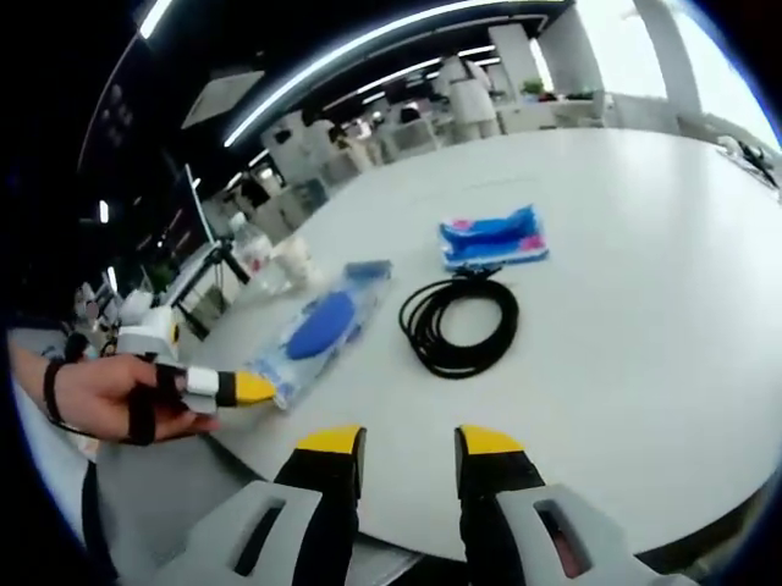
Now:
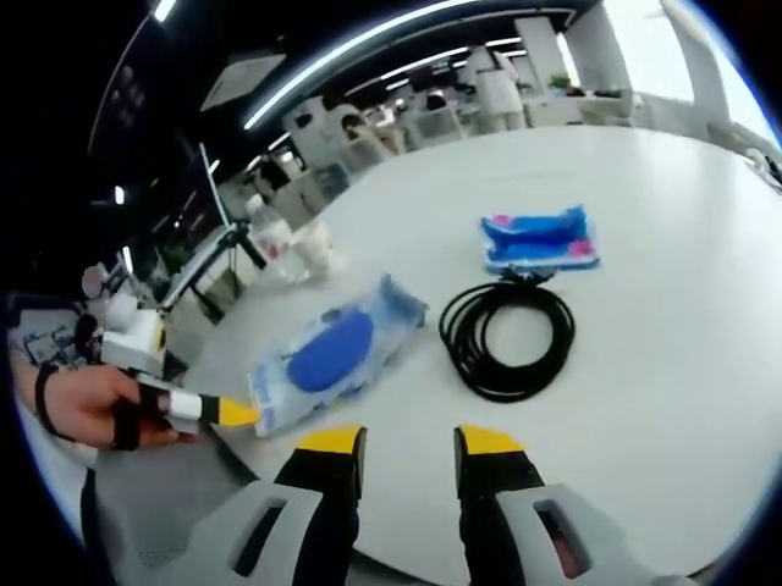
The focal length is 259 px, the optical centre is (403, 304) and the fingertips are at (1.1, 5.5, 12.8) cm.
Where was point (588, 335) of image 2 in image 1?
[534, 318]
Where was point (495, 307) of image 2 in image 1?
[451, 299]
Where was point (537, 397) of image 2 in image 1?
[485, 374]
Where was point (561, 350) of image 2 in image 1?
[508, 333]
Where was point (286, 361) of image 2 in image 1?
[283, 350]
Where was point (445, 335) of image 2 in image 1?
[405, 327]
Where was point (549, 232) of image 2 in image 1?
[501, 232]
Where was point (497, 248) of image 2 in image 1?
[455, 250]
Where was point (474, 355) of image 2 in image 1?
[430, 340]
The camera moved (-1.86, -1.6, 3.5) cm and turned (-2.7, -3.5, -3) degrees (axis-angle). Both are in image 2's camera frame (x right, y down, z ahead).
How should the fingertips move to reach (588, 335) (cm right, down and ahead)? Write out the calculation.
In image 1: (534, 318)
Lens distortion: too large to triangulate
Depth by eye ≈ 16.6 cm
Right of the camera ≈ 14.7 cm
Down from the camera ≈ 2.4 cm
Offset = (right, down, depth) - fingertips = (14.7, 2.4, 16.6) - (1.1, 5.5, 12.8) = (13.6, -3.1, 3.8) cm
Would the fingertips close on that exact spot? no
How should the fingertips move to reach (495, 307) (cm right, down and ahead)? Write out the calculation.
In image 1: (451, 299)
Lens distortion: too large to triangulate
Depth by eye ≈ 21.5 cm
Right of the camera ≈ 8.0 cm
Down from the camera ≈ 0.2 cm
Offset = (right, down, depth) - fingertips = (8.0, 0.2, 21.5) - (1.1, 5.5, 12.8) = (6.9, -5.3, 8.7) cm
Would the fingertips close on that exact spot? no
